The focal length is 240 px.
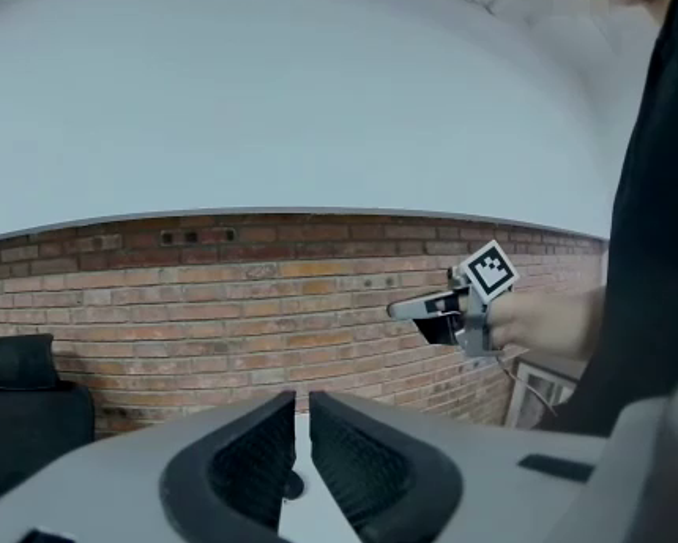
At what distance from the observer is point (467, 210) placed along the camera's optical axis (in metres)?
0.808

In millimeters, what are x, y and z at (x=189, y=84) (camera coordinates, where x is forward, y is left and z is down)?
(471, 381, -523)

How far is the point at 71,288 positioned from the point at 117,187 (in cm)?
40.8

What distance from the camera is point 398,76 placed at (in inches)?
27.55

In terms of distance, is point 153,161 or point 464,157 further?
point 464,157

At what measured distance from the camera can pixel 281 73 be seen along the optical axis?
0.561 meters

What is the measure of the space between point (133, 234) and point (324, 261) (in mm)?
614

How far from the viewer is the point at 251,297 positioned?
27.31 inches

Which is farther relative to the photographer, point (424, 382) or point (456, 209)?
point (424, 382)

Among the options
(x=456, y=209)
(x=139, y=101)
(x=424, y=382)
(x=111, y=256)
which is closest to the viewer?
(x=139, y=101)

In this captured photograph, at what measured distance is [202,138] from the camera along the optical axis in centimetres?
49.7

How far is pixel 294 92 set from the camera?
1.891ft

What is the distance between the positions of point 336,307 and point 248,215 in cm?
41.2

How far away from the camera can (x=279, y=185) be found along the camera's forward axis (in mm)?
574

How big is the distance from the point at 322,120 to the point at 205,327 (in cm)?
70.4

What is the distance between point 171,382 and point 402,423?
0.822 m

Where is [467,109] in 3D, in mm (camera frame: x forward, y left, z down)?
(818, -532, -634)

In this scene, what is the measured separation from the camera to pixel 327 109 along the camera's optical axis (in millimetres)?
612

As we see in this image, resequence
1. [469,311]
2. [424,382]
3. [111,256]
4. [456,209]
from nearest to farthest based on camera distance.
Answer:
[469,311] → [111,256] → [456,209] → [424,382]

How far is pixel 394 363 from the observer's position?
0.886 m

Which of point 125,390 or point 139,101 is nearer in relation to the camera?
point 139,101

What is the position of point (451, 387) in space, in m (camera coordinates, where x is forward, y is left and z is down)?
(1.007, -0.530, 0.520)

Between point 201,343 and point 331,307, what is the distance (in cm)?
44.0
